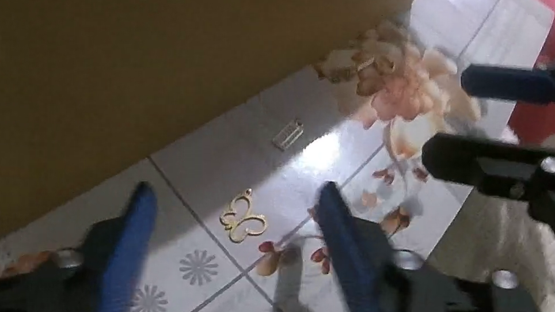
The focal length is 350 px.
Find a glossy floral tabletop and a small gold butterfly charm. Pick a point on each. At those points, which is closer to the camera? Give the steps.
Glossy floral tabletop: at (491, 18), depth ~ 21.9 cm
Small gold butterfly charm: at (244, 215), depth ~ 14.1 cm
Compare the depths: 14.1 < 21.9
Closer to the camera: small gold butterfly charm
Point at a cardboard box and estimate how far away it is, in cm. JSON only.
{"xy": [128, 41], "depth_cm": 9.5}
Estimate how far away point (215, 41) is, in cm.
12.0
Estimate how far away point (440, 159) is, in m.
0.112
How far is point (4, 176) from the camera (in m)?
0.100
